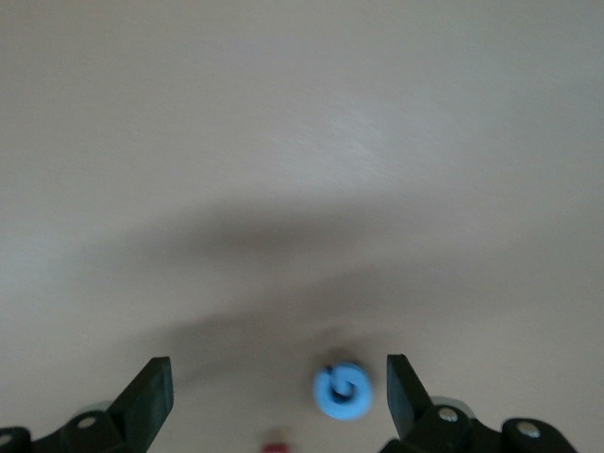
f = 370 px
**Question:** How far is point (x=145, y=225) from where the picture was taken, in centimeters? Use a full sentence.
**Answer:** Point (x=145, y=225) has a depth from the camera of 21.1cm.

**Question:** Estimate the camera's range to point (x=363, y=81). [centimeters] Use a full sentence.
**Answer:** The distance between the lens and point (x=363, y=81) is 20.2cm.

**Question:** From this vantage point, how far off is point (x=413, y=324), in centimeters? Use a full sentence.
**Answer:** The range from the camera to point (x=413, y=324) is 21.3cm.

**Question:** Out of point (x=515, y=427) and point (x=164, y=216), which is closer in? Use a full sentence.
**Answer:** For point (x=515, y=427) versus point (x=164, y=216), closer to the camera is point (x=515, y=427).

